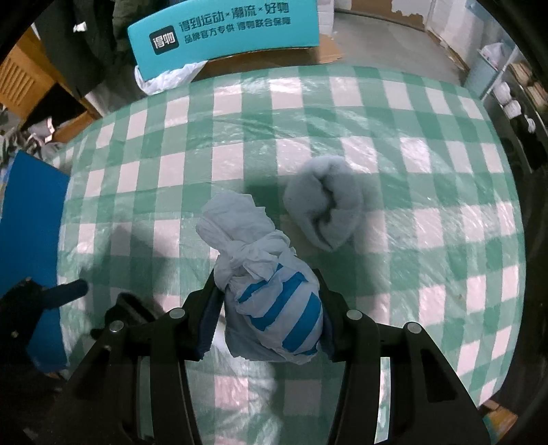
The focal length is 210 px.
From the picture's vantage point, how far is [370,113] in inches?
6.51

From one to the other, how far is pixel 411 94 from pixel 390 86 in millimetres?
26

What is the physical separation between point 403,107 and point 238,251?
20.9cm

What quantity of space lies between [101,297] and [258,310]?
0.20 meters

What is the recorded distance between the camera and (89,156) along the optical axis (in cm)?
20.4

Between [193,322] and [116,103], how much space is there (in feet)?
2.60

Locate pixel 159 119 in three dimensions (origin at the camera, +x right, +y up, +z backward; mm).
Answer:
(-120, 116, -199)

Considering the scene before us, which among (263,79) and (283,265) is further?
(263,79)

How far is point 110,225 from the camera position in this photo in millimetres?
187

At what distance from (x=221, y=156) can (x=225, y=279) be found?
0.13 m

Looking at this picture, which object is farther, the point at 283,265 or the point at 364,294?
the point at 364,294

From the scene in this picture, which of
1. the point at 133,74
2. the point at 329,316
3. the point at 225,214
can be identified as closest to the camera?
the point at 329,316

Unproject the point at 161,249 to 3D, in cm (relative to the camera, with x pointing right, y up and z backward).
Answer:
(-9.6, -2.5, -17.8)

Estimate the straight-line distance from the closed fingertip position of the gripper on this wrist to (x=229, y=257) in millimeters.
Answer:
45

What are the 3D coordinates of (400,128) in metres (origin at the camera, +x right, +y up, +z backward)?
(0.131, 0.089, -0.159)

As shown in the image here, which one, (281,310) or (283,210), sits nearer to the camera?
(281,310)

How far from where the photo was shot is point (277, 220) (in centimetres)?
17.0

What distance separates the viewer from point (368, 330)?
6.5 centimetres

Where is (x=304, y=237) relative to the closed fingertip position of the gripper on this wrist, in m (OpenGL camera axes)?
(0.030, 0.024, -0.035)

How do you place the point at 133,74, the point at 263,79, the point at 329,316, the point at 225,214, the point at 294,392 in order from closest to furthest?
the point at 329,316 < the point at 225,214 < the point at 294,392 < the point at 263,79 < the point at 133,74

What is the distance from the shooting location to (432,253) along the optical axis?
0.457 ft

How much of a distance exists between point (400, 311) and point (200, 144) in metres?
0.23

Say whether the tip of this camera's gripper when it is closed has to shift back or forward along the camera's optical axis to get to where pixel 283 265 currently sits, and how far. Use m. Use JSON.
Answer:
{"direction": "back", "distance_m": 0.036}

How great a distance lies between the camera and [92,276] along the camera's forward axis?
17.4 cm

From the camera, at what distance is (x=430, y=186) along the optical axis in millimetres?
149

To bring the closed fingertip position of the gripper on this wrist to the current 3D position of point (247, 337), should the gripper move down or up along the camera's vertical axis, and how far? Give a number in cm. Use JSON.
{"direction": "down", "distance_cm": 2.1}

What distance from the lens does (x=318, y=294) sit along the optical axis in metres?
0.09
